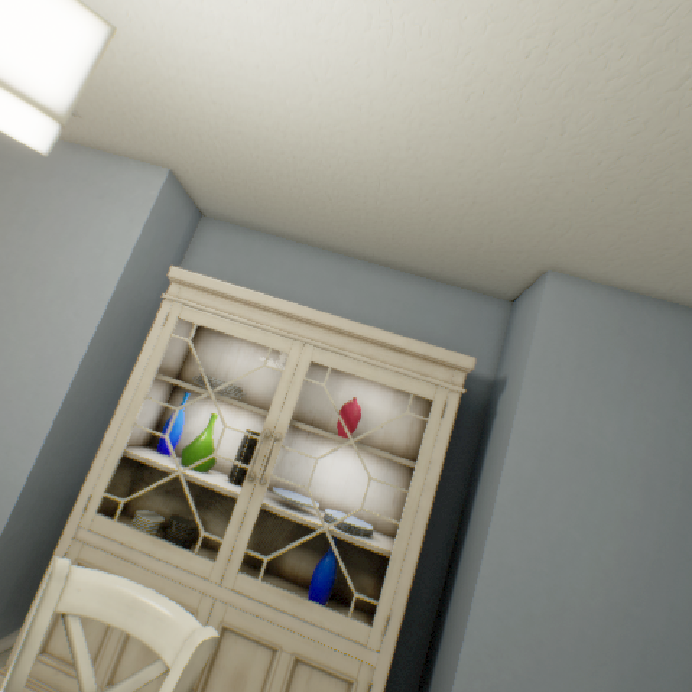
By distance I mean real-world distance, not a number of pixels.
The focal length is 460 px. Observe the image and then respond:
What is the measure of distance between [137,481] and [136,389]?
0.60 metres

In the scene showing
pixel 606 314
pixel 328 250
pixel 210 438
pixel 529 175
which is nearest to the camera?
pixel 529 175

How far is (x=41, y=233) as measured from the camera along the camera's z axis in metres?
2.27

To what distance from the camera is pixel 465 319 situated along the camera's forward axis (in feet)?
8.71

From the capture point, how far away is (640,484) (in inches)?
77.8

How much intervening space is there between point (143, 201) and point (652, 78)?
2.14 meters

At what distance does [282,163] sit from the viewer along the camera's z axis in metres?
1.94

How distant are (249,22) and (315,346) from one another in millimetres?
1284

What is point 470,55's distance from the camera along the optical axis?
1.16 m

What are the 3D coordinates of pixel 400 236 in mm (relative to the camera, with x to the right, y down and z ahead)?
(267, -550, 2277)

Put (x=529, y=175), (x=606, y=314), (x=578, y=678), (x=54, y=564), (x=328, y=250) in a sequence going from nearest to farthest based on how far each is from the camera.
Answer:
(x=54, y=564), (x=529, y=175), (x=578, y=678), (x=606, y=314), (x=328, y=250)

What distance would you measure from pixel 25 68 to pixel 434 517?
2409 mm

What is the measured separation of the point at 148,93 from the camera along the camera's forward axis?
5.64 feet

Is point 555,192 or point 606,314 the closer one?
point 555,192

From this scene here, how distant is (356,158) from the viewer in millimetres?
1743

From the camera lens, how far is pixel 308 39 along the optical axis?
1248 millimetres

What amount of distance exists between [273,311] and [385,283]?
32.1 inches

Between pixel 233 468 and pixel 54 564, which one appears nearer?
pixel 54 564

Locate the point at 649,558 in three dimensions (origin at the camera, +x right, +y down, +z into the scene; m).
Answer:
(1.16, 0.81, 1.92)

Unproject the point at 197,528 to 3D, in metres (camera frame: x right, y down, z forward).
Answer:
(-0.70, 0.85, 2.20)

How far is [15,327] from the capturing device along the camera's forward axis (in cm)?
217

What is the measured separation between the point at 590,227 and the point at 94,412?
2.44 metres
